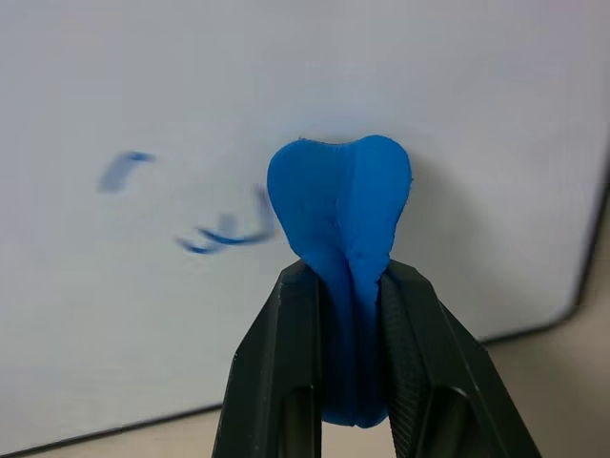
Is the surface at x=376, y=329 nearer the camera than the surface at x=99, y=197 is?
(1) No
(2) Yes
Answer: 2
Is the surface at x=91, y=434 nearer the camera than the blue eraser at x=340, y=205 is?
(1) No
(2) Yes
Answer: 1
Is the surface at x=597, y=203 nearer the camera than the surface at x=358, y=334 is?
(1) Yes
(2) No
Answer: 2
